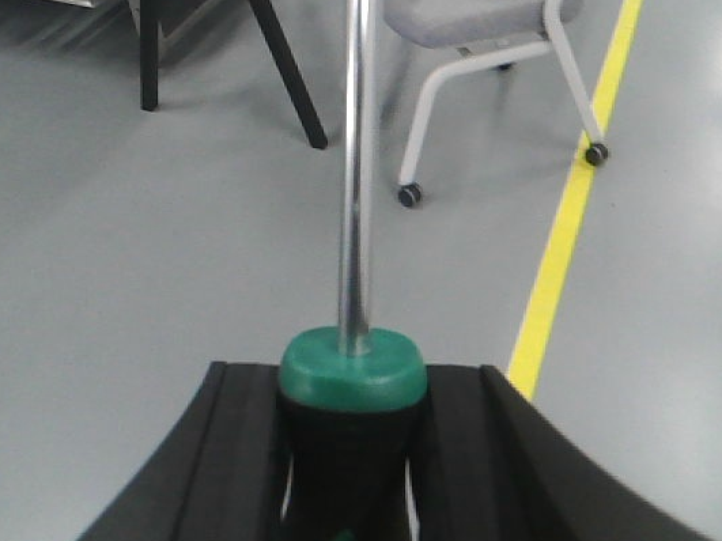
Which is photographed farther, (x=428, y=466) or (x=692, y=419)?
(x=692, y=419)

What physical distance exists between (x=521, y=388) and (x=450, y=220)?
473 mm

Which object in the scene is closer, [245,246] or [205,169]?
[245,246]

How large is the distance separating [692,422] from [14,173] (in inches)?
66.84

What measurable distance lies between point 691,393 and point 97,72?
73.96 inches

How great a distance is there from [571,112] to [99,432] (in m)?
1.46

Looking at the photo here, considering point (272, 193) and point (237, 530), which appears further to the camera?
point (272, 193)

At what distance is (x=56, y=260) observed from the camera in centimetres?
157.0

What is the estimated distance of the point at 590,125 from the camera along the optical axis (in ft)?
5.46

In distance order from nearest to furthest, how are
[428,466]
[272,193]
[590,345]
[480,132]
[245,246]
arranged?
1. [428,466]
2. [590,345]
3. [245,246]
4. [272,193]
5. [480,132]

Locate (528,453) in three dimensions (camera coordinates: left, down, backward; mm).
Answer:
(-22, 24, -91)

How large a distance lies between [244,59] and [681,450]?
166.2 cm

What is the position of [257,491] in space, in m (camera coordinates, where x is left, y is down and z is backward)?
(0.013, 0.028, -0.087)

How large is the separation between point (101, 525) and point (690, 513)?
1.27 meters

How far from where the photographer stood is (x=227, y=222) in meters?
1.64

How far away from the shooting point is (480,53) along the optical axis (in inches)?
58.25

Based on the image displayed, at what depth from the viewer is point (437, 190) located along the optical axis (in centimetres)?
169.7

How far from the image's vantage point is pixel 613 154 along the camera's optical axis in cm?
177.8

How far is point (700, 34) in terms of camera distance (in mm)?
2171

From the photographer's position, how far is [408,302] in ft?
4.78

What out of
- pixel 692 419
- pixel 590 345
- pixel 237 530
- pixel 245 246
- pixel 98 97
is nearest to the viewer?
pixel 237 530

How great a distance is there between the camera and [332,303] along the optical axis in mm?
1464

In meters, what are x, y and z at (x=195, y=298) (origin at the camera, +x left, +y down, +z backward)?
(0.364, 0.061, -1.483)
